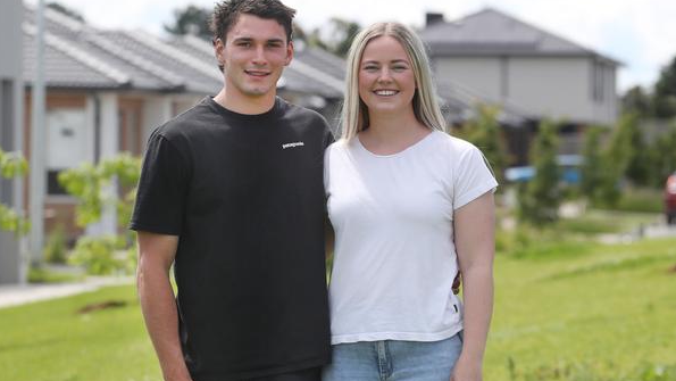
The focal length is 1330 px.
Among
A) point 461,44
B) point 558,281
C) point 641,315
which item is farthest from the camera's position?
point 461,44

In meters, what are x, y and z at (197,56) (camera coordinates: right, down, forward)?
(-3.79, -3.61, 35.89)

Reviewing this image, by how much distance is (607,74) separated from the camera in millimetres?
61013

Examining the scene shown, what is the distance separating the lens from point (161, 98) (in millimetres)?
29135

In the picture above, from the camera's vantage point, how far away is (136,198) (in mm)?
4378

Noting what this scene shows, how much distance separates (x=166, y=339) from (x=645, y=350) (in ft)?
20.1

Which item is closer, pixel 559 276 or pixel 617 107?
pixel 559 276

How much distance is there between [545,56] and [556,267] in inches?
1436

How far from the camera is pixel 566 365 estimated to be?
9.08 meters

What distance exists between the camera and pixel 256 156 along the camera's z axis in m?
4.46

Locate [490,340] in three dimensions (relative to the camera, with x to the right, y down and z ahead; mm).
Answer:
(1299, 1280, 11381)

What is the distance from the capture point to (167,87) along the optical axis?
90.1 ft

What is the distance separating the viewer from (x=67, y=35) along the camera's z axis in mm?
30857

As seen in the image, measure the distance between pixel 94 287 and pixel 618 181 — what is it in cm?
2354

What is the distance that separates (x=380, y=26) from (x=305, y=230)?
0.73 m

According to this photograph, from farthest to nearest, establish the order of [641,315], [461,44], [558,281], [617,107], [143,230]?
[617,107] → [461,44] → [558,281] → [641,315] → [143,230]

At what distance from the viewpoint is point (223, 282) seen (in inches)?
174

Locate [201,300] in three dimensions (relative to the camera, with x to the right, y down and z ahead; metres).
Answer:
(-0.46, 0.37, 4.46)

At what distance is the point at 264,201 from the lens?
175 inches

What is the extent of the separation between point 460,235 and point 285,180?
2.02 ft

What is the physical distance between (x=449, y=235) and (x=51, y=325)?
11960 millimetres

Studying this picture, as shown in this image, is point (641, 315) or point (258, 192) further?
point (641, 315)

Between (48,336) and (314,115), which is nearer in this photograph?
(314,115)
